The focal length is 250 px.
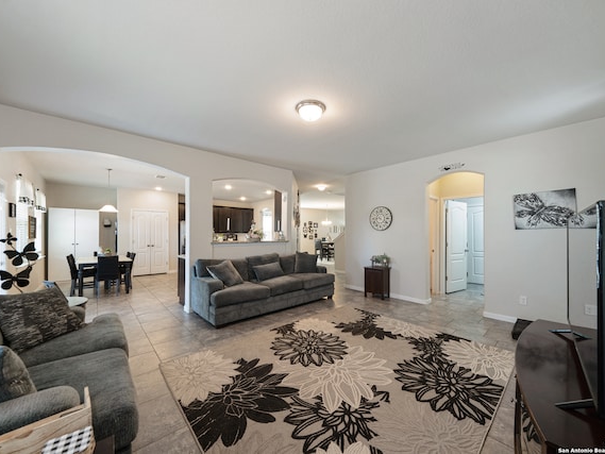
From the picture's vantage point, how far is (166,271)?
837cm

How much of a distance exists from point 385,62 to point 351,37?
0.41m

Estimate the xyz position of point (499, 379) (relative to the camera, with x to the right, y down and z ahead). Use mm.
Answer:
(1802, 1389, 2265)

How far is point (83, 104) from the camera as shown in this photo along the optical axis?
283cm

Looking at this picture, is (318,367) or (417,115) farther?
(417,115)

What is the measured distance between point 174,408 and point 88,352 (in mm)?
771

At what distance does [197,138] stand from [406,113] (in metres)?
2.94

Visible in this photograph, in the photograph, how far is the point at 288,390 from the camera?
7.11ft

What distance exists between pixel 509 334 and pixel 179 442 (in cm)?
389

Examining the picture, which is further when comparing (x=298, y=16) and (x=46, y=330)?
(x=46, y=330)

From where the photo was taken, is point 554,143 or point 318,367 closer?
point 318,367

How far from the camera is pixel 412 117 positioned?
9.97 ft

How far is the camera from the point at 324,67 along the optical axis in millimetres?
2126

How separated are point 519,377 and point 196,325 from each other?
3701 mm

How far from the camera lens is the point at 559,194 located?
333 cm

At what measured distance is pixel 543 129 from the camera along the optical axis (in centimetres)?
338

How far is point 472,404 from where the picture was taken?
195 centimetres

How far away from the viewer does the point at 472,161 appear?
4.11 m

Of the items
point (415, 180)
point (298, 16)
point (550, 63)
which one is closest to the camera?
point (298, 16)

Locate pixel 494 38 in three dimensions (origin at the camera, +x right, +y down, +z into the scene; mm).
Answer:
(1378, -1345, 1771)

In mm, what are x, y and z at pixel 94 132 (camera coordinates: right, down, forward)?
(-2711, -1235, 3387)

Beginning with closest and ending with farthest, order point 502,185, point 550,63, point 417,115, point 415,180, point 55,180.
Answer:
point 550,63 < point 417,115 < point 502,185 < point 415,180 < point 55,180

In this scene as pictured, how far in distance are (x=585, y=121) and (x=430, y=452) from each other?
4.23 metres
